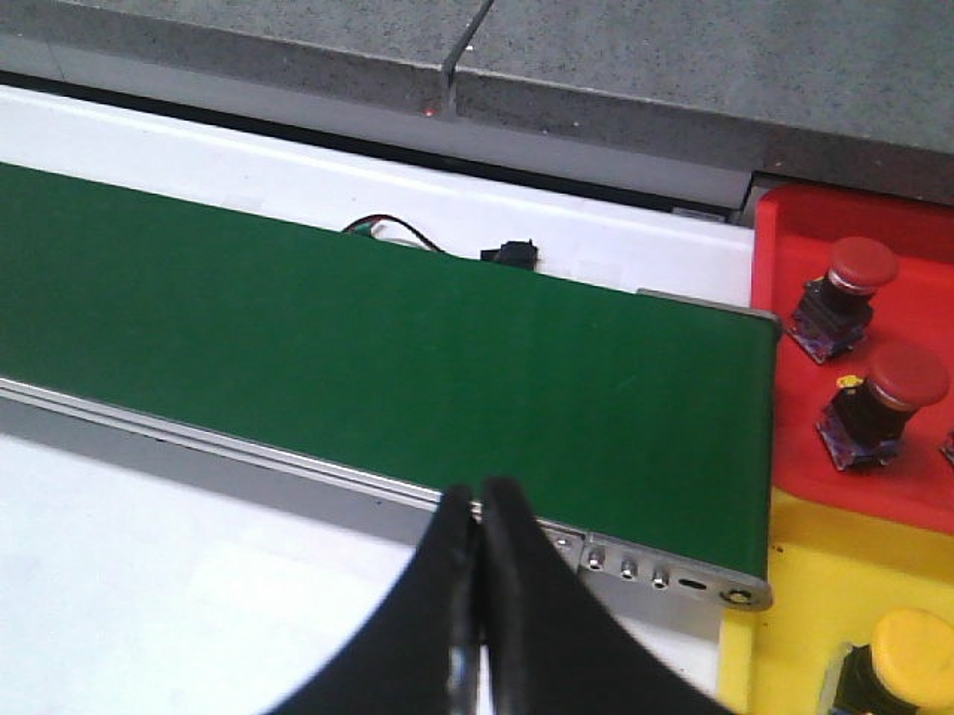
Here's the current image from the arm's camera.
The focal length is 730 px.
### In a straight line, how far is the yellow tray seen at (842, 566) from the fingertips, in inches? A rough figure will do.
The Euclidean distance from the gripper fingertips to the yellow tray seen at (842, 566) is 13 inches.

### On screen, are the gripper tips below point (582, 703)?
No.

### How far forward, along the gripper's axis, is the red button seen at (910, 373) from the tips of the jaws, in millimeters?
Along the tool axis, the red button seen at (910, 373) sits beyond the tool tip by 239 millimeters.

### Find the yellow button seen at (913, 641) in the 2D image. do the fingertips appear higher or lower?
In the 2D image, the fingertips appear higher than the yellow button seen at (913, 641).

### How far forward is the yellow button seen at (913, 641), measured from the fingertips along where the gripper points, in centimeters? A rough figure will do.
The fingertips would draw level with the yellow button seen at (913, 641) after a forward move of 13 centimeters.

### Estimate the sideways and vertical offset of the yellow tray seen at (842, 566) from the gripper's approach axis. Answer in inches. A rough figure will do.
The sideways and vertical offset from the gripper's axis to the yellow tray seen at (842, 566) is 7 inches to the right and 7 inches down.

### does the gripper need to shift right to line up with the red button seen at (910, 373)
Yes

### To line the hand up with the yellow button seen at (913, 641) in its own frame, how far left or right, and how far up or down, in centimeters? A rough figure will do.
Aligning the claw with the yellow button seen at (913, 641) in the gripper frame takes 17 centimeters to the right and 14 centimeters down.

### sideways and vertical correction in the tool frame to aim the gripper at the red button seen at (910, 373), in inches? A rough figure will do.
The in-plane displacement from the gripper axis to the red button seen at (910, 373) amounts to 8 inches to the right and 3 inches down.

